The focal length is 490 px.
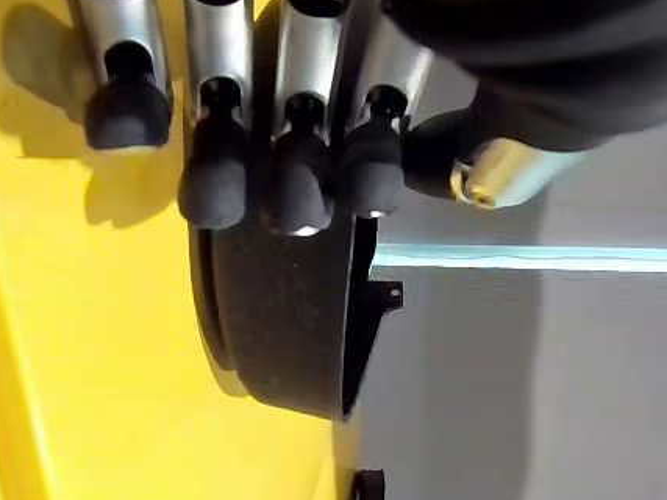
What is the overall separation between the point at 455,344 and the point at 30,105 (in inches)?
32.16

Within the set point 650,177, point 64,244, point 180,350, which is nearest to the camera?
point 64,244

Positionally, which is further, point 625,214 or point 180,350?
point 625,214

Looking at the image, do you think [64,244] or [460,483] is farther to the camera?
[460,483]

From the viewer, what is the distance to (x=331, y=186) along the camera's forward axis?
0.329ft

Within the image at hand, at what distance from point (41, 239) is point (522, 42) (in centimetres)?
8.2

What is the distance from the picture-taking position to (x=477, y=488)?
895 millimetres

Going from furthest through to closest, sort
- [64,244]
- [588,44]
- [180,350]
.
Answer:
[180,350], [64,244], [588,44]

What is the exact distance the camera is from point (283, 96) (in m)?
0.100

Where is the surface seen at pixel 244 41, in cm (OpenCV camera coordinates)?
(-1.8, -4.1, 9.6)

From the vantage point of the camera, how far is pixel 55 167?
8.9cm

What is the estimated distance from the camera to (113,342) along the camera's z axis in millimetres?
108

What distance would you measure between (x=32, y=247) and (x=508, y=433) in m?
0.909

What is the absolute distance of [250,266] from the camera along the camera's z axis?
14.1 centimetres

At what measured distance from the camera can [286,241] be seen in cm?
13.6

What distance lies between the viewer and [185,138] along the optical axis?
0.442ft

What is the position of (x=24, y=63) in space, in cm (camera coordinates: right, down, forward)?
(-5.3, -3.2, 8.0)

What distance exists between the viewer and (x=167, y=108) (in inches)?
3.63

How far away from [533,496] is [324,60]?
0.982m

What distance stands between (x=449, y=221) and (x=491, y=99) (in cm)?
73.6

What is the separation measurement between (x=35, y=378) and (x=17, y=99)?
1.92 inches

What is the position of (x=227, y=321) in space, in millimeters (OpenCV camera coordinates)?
(-34, 23, 152)

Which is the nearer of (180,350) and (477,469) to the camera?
(180,350)
